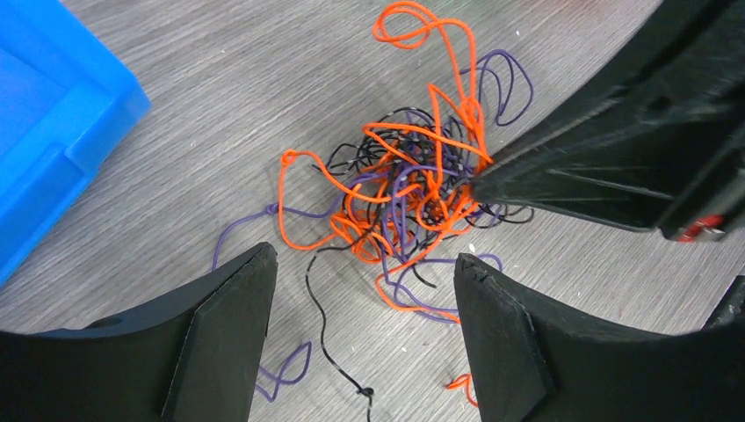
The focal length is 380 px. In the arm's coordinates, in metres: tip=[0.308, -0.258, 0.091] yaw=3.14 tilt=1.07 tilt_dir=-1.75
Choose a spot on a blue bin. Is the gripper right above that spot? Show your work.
Blue bin: pixel (73, 100)
Spot straight below the gripper: (325, 264)
Offset right in the picture ≈ -0.111 m
Offset up in the picture ≈ 0.060 m
Picture right, in the arm's axes = (cos(yaw), sin(yaw)) = (cos(3.14), sin(3.14)) = (-1.000, 0.002)
Picture up, in the arm's axes = (-sin(yaw), cos(yaw)) = (-0.002, -1.000)
Move = offset right * picture right + offset up * picture up = -0.111 * (-1.000, 0.002) + 0.060 * (-0.002, -1.000) = (0.111, -0.060) m
Goal = tip + move = (0.308, -0.258) + (0.111, -0.060) = (0.419, -0.318) m
Length of the move = sqrt(0.111^2 + (-0.060)^2) = 0.126 m
Lined up (within 0.02 m)? 0.126 >= 0.02, so no
